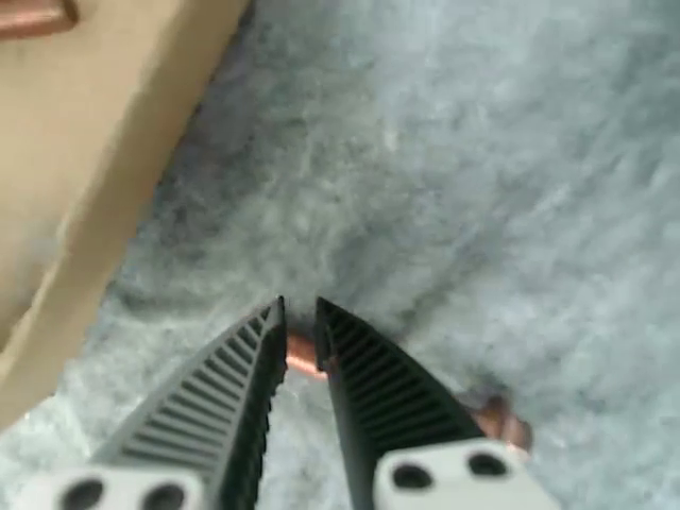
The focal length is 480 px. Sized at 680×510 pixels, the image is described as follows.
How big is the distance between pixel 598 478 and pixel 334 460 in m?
0.075

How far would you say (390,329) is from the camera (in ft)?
0.420

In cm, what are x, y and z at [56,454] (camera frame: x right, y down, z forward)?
(-8.6, 6.3, 15.1)

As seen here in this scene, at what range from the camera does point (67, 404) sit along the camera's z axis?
0.478ft

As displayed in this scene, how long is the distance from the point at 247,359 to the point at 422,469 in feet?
0.147

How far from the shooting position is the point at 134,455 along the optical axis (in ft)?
0.265

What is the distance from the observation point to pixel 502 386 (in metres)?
0.130

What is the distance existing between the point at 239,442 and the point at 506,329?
0.245ft

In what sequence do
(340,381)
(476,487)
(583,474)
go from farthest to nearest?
(583,474)
(340,381)
(476,487)

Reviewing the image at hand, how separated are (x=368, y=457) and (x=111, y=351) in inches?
3.58

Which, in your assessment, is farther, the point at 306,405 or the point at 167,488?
the point at 306,405

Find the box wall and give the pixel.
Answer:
(96,159)

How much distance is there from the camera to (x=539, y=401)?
13.0cm

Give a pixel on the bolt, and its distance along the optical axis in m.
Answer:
(301, 356), 0.128 m

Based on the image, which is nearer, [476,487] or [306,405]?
[476,487]

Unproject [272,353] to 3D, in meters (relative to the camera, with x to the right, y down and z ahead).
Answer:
(-0.013, 0.023, 0.111)

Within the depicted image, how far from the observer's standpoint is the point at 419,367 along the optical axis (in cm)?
10.0

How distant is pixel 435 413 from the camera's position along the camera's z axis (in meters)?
0.088

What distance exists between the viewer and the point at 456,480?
0.070 meters
